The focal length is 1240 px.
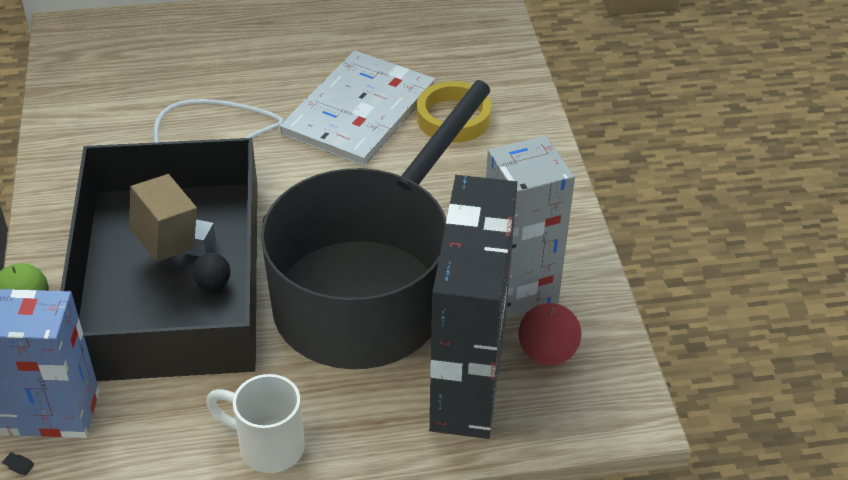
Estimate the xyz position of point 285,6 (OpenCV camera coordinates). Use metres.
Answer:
(-0.203, -0.342, 1.812)

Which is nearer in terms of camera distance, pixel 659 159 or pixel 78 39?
pixel 78 39

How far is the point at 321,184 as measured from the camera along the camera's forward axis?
1.39 meters

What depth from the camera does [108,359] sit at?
1295 mm

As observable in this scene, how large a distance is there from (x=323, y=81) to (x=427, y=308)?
1.541 feet

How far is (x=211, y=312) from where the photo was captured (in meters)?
1.39

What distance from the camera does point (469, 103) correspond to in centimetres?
143.9

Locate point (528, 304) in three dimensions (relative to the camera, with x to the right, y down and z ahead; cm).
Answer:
(11.7, 7.2, 138.6)

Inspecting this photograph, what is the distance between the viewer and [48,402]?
1225 mm

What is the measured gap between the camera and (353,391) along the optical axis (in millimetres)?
1313

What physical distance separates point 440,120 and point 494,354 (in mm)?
497

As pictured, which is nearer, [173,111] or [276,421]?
[276,421]

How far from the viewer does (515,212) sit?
1272 millimetres

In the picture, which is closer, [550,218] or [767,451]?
[550,218]

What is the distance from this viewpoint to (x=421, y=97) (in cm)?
162.7

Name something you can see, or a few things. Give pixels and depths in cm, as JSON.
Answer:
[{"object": "box", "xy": [162, 217], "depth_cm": 135.2}, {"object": "ball", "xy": [211, 271], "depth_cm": 137.9}]

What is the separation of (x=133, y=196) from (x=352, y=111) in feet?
1.16

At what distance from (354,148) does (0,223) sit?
0.79 metres
